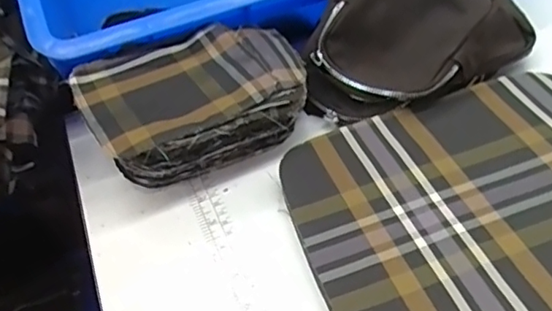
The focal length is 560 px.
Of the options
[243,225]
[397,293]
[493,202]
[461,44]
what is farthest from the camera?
[461,44]

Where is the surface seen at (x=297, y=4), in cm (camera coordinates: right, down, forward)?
(2.0, -14.1, 52.3)

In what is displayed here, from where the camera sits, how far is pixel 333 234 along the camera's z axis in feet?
1.223

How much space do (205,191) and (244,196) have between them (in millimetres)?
32

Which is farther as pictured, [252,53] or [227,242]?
[252,53]

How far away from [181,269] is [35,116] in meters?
0.229

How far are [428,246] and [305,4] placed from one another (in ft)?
0.891

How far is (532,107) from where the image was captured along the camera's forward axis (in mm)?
431

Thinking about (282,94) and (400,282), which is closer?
(400,282)

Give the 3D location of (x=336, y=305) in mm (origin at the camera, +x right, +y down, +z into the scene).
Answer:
(36, 90, 337)

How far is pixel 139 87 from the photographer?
463mm

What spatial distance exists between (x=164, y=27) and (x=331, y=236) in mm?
244

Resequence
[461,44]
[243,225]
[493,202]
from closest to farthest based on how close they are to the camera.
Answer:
1. [493,202]
2. [243,225]
3. [461,44]

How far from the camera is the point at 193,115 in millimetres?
423

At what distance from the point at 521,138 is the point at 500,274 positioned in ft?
0.399

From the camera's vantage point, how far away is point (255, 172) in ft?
1.472

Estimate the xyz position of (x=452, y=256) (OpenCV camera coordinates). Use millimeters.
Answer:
(109, 63, 348)

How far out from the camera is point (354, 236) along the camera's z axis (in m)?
0.368

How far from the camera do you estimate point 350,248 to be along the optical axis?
1.190 feet

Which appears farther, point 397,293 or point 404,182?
point 404,182

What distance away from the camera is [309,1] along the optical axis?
527mm

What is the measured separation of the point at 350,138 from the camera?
1.425 ft

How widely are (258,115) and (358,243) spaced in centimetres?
12.9
